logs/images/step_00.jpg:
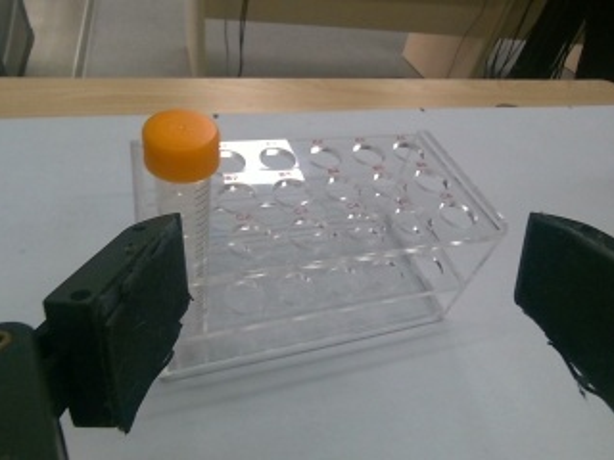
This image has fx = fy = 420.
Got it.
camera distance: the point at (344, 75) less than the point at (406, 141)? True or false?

False.

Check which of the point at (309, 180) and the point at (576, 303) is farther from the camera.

The point at (309, 180).

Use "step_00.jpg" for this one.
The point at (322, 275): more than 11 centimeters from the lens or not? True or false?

True.

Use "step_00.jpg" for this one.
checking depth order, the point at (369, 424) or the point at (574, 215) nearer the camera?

The point at (369, 424).

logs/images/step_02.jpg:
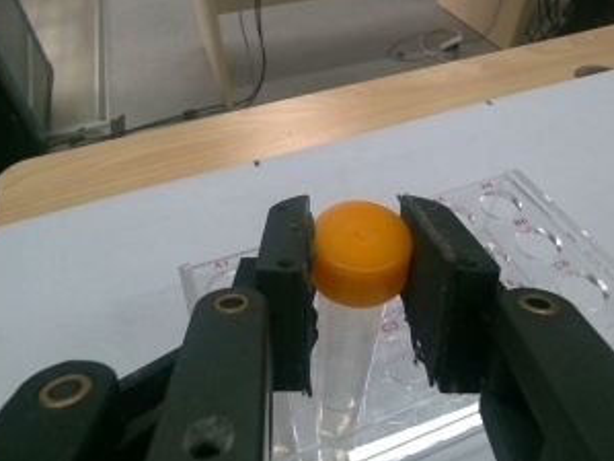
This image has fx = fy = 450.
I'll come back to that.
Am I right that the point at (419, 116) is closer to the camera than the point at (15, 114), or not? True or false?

True.

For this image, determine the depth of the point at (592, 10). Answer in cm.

130.0 centimeters.

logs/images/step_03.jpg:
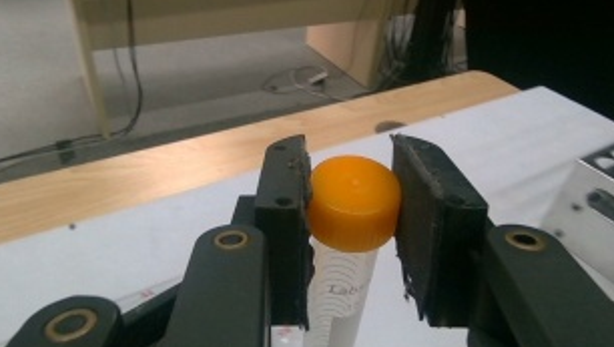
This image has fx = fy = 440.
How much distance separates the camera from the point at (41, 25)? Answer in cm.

232.3 centimeters.

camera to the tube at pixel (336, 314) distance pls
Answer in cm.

11.3 centimeters.

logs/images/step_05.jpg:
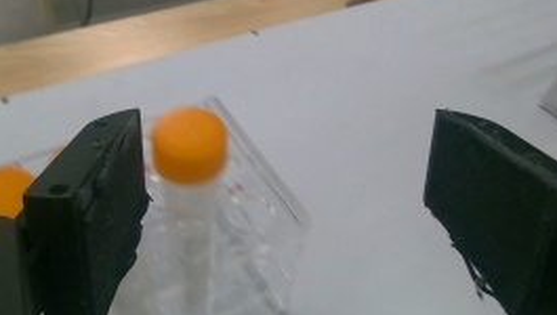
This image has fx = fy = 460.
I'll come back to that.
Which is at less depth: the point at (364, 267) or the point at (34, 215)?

The point at (34, 215).

